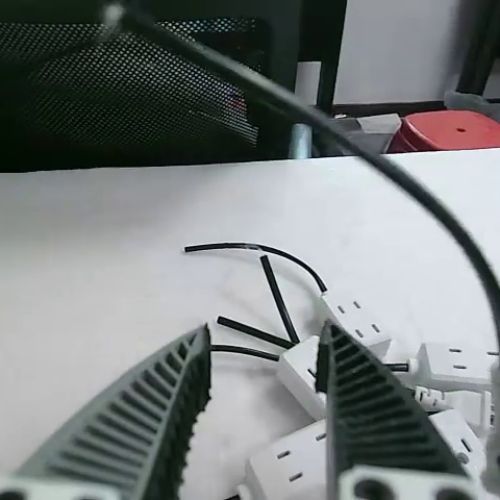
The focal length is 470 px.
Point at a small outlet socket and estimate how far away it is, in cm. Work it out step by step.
Position in the image: (450, 367)
Endpoints: (454, 390), (458, 345)
Span in pixels = √((458 − 454)² + (390 − 345)²) = 45 px
Actual span ≈ 2.7 cm
Distance from the camera = focal length × actual span ÷ span in pixels = 470 × 2.7 ÷ 45 = 28.2 cm
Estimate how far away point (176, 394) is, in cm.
9.9
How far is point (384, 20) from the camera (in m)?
1.75
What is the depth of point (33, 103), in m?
0.47
